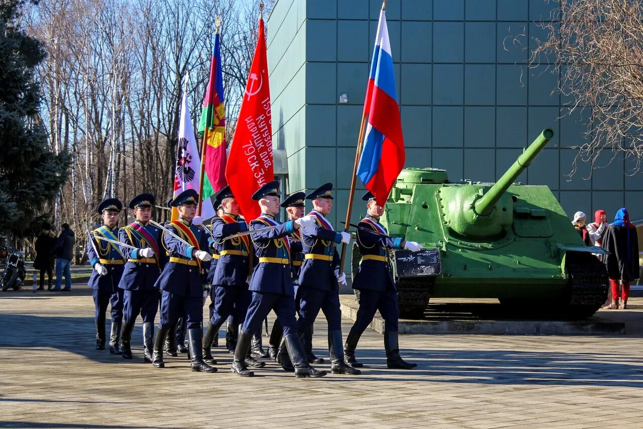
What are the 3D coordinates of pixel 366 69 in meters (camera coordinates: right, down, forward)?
(1.26, -4.07, 26.31)

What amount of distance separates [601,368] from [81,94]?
3786 centimetres

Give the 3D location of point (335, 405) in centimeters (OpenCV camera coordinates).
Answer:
(11, 150, 736)

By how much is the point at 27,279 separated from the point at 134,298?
18959mm

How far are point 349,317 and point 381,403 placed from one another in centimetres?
784

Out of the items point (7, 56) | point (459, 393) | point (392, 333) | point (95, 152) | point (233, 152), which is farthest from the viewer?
point (95, 152)

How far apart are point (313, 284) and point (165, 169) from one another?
42.7 meters

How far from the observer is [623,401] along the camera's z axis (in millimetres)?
7609

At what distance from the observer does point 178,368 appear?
9.61 meters

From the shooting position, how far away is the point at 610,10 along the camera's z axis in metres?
16.2

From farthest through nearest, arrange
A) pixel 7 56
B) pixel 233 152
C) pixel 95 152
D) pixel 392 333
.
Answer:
pixel 95 152
pixel 7 56
pixel 233 152
pixel 392 333

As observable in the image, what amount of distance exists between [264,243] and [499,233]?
556cm

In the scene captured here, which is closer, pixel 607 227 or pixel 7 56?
pixel 607 227

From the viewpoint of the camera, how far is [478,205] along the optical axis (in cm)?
1316

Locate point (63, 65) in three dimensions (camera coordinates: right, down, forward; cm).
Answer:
(-1204, -696, 4378)

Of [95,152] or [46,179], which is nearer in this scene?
[46,179]

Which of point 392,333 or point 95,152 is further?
point 95,152

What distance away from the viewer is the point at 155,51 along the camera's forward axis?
155 feet

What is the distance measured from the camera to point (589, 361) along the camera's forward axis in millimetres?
10039

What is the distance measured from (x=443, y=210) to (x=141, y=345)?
489cm

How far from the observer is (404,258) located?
12617 millimetres

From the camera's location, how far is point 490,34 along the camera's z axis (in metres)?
26.3

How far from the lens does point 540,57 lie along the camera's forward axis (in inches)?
1037
